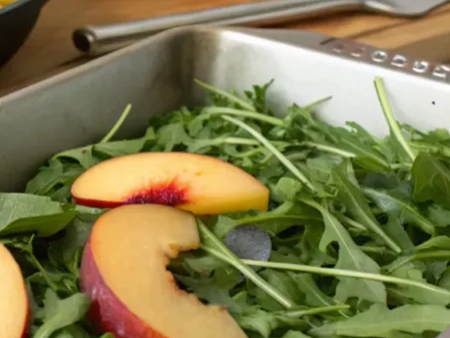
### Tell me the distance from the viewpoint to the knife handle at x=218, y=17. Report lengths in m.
It's 0.790 meters away.

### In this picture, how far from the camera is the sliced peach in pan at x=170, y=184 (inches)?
23.8 inches.

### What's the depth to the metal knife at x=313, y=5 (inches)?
Roughly 32.2 inches from the viewpoint.

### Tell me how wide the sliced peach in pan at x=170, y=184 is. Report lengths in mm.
20 millimeters wide.

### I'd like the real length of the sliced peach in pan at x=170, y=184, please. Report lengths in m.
It comes to about 0.075 meters.

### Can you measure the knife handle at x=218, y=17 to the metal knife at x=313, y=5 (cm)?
Best guess: 6.0 centimeters.

